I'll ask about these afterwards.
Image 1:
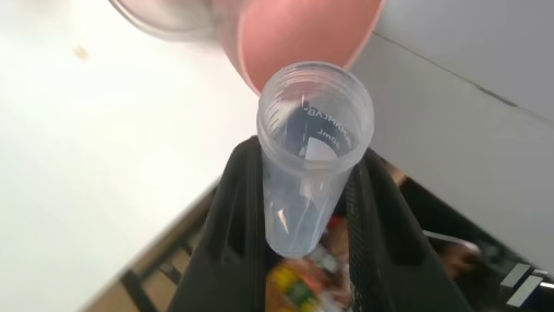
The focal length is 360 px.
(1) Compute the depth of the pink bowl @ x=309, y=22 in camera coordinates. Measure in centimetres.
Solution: 32.1
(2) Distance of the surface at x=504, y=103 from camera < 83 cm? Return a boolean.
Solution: True
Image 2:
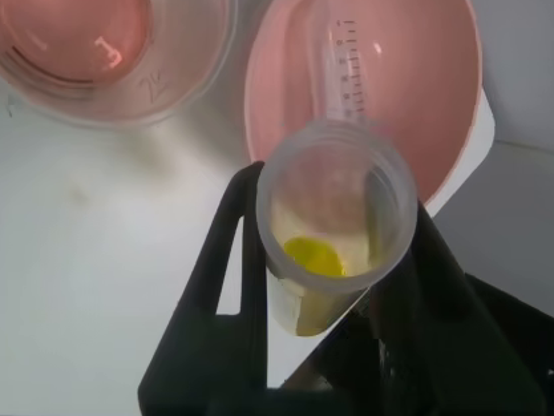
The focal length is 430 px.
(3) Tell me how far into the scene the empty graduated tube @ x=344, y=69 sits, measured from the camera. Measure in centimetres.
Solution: 25.0
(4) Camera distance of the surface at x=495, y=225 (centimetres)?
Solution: 55.4
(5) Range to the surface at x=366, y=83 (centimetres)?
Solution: 27.1
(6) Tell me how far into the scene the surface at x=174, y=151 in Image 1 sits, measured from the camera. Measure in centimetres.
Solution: 34.0
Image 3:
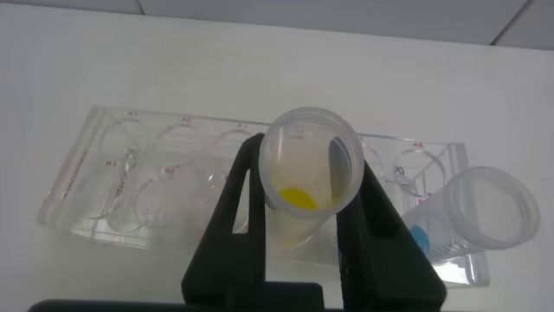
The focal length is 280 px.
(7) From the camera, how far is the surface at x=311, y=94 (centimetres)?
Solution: 27.9
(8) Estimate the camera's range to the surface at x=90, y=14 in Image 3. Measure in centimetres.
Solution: 33.4
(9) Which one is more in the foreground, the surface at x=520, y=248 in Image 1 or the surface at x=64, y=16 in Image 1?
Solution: surface at x=64, y=16 in Image 1
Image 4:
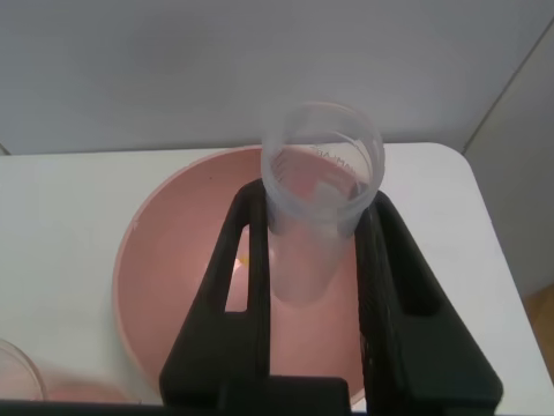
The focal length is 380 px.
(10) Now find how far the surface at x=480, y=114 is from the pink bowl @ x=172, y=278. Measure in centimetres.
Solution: 27.5
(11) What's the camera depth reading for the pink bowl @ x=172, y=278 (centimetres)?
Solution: 22.6
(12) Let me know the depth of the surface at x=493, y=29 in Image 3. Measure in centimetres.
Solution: 29.2
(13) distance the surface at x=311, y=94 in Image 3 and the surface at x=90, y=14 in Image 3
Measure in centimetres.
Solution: 28.6
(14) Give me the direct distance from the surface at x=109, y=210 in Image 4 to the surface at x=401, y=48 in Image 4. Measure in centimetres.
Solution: 23.9
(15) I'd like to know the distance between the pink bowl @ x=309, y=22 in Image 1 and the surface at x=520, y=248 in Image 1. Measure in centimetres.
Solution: 55.3
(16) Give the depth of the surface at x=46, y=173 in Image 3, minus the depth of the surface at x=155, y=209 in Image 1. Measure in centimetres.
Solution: -12.5
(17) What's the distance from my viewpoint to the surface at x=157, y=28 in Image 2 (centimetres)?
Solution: 22.2
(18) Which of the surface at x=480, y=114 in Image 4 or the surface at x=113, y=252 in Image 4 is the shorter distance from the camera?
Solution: surface at x=113, y=252 in Image 4
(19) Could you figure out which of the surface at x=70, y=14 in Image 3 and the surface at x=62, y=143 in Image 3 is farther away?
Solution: surface at x=70, y=14 in Image 3
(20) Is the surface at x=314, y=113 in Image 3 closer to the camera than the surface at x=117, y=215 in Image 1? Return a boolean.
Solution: True
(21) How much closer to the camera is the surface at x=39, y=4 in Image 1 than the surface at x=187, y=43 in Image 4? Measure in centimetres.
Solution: 3.7
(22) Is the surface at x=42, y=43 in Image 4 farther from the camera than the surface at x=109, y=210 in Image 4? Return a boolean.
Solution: False
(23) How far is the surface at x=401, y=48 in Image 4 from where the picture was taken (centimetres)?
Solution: 24.9
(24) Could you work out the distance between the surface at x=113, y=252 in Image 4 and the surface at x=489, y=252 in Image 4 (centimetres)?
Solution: 27.3
